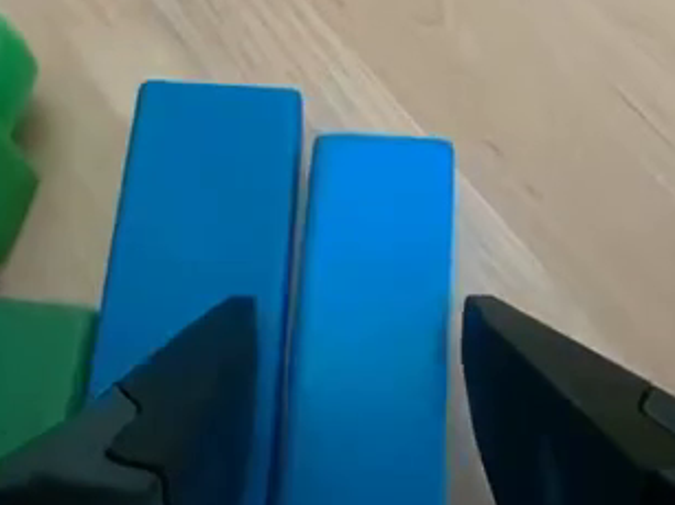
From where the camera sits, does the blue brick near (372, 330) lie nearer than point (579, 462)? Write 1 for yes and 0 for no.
0
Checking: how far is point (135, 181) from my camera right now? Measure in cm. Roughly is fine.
It's about 12cm away.
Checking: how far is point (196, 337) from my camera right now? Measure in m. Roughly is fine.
Close to 0.09m.
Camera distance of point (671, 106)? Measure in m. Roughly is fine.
The camera is 0.14m from point (671, 106).
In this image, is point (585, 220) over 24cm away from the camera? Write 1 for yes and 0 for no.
0
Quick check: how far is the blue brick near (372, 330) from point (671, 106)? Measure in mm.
About 77mm apart.
